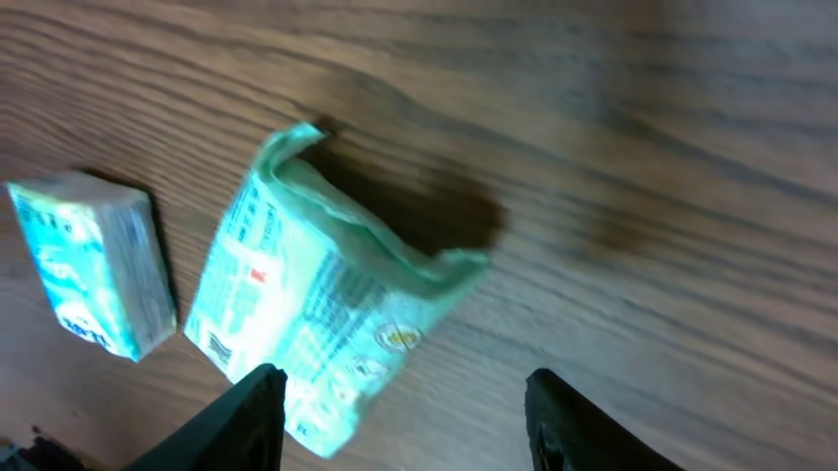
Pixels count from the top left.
<question>from the fingertips, is the small barcode @ (x=220, y=347) under 40 millimetres away</question>
<answer>no</answer>
<question>Checking: how far is the packet @ (x=314, y=301) from my camera right now, in millimeters? Spell it out.</question>
<answer>one hundred sixteen millimetres</answer>
<question>Should the hand be moved left or right to match up with the packet @ (x=314, y=301)?</question>
<answer>left</answer>
